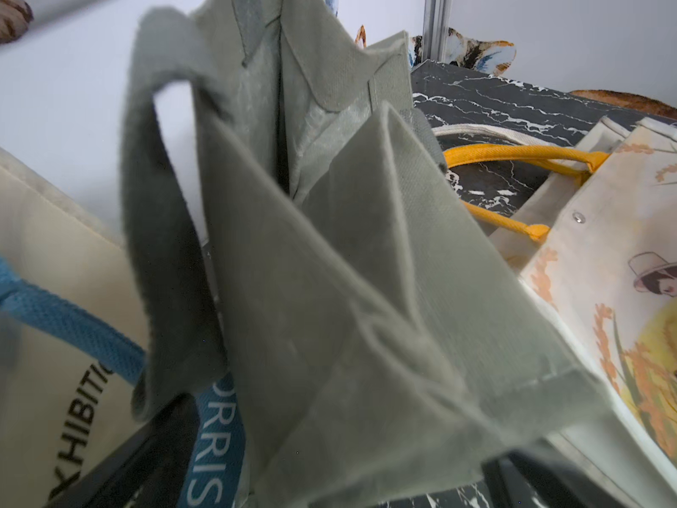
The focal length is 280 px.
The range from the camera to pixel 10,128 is 23.5 cm.
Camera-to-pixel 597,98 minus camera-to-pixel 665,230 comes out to 20.0 cm.
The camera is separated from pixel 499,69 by 53.0 cm.
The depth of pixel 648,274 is 24.5 cm.
